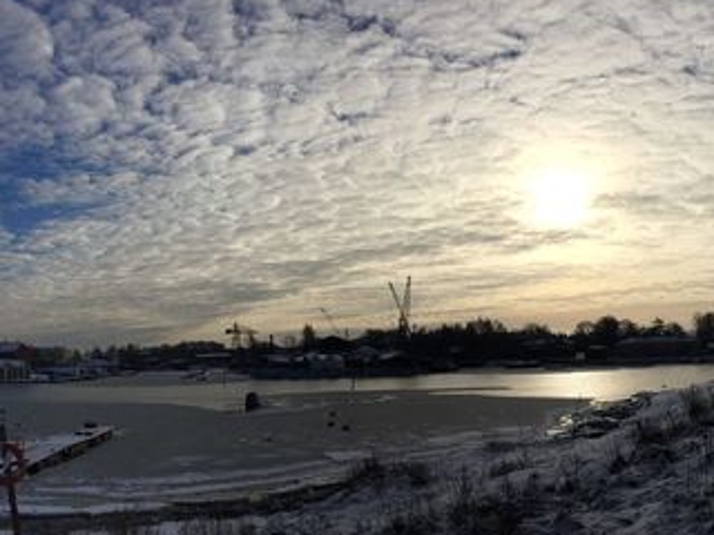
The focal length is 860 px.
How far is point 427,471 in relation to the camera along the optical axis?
74.8 ft

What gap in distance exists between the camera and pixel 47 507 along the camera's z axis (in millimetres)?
28984

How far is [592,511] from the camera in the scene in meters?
12.3

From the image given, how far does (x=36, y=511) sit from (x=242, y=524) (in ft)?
42.8

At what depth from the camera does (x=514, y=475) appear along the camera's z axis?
18.9 meters

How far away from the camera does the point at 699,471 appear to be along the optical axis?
13.0 metres

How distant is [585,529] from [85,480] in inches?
1115

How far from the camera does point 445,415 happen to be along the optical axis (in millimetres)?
56377

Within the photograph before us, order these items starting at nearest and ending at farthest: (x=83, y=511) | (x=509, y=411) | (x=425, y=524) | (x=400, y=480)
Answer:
(x=425, y=524)
(x=400, y=480)
(x=83, y=511)
(x=509, y=411)

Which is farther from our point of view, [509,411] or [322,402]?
[322,402]

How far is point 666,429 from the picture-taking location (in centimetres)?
2019

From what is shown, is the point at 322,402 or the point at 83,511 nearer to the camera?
the point at 83,511

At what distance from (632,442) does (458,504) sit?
7.31m

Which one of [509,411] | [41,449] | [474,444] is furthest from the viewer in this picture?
[509,411]

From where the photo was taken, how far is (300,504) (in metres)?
23.5

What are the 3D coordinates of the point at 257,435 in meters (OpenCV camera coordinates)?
(-5.42, 9.39, 48.66)

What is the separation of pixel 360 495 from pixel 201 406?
62.5 metres

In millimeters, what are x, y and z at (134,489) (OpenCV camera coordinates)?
(-7891, 7999, 31963)

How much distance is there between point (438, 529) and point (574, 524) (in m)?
2.05

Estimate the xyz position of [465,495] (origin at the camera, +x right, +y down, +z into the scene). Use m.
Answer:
(1.90, 3.99, 14.83)

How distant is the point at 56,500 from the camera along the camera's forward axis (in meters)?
30.7

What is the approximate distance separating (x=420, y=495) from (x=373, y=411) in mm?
46570

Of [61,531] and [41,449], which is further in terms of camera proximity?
[41,449]
